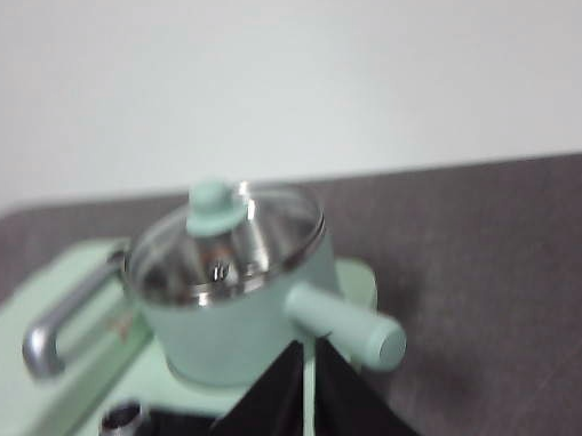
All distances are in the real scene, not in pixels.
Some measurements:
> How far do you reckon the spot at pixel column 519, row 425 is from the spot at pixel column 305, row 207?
22.1 cm
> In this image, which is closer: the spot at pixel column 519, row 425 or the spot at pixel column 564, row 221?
The spot at pixel column 519, row 425
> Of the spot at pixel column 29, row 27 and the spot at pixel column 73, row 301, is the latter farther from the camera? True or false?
False
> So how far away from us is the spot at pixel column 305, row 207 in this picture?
41.4 cm
